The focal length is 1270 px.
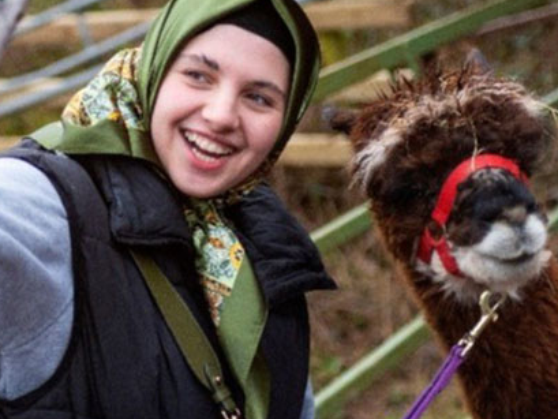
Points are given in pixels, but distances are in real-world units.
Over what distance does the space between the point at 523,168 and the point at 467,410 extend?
1.77 ft

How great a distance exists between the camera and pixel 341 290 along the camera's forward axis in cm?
534

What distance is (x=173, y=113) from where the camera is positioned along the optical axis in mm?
1953

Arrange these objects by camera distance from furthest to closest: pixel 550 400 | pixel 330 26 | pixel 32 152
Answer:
pixel 330 26
pixel 550 400
pixel 32 152

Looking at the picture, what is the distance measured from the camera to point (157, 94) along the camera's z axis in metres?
1.97

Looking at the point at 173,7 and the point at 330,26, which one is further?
the point at 330,26

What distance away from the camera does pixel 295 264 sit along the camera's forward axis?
80.5 inches

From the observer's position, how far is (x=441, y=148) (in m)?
2.60

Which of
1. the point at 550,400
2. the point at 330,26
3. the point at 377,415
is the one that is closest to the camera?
the point at 550,400

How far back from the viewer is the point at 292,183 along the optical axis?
5968 mm

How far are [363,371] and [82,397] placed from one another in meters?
1.85

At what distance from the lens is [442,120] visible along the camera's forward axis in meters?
2.62

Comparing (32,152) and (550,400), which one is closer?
(32,152)

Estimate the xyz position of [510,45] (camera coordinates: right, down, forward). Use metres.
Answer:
(1.39, -0.98, 7.66)

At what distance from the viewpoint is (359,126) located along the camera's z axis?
2.80 metres

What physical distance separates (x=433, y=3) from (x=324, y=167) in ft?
8.43

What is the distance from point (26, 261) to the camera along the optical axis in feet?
5.20

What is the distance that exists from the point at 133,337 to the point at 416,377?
347cm

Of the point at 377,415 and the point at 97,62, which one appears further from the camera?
the point at 97,62

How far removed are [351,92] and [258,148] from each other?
3.36 meters

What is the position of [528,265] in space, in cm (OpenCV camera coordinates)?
(49, 11, 251)

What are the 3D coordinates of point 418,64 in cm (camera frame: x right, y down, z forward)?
(42, -44, 385)

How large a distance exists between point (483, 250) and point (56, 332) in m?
1.05
